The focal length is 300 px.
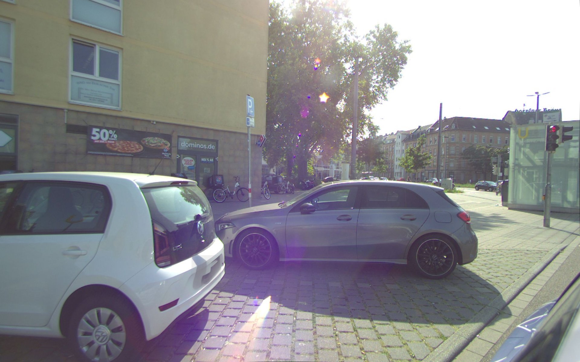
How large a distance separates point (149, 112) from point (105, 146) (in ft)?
6.76

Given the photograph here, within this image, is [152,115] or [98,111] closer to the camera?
[98,111]

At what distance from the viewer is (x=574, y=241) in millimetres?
7369

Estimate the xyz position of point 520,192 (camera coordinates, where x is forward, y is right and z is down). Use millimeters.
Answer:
(15208, 11885, 726)

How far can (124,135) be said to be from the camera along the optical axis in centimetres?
1148

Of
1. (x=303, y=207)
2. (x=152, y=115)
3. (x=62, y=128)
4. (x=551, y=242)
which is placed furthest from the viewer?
(x=152, y=115)

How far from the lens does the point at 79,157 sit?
34.7 ft

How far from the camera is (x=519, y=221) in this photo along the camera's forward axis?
10468 millimetres

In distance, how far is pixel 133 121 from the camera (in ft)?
38.3

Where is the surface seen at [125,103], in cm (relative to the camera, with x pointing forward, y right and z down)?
(1140, -611, -273)

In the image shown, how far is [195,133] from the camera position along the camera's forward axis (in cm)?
1338

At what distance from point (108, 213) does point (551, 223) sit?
12508 mm

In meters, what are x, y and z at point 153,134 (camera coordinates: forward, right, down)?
(12.19, -5.39, -1.68)

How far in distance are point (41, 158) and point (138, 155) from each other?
9.72 feet

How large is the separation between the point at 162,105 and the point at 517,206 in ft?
57.9

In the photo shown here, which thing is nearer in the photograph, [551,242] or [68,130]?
[551,242]

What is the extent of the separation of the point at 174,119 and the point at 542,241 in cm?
1268

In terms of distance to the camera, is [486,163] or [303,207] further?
[486,163]

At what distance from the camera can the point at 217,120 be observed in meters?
13.9

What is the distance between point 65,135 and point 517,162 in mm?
20007

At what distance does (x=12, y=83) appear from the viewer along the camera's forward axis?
9420 mm

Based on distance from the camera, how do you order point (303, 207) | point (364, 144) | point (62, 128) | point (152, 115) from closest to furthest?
1. point (303, 207)
2. point (62, 128)
3. point (152, 115)
4. point (364, 144)

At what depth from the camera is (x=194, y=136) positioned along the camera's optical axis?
1334 centimetres
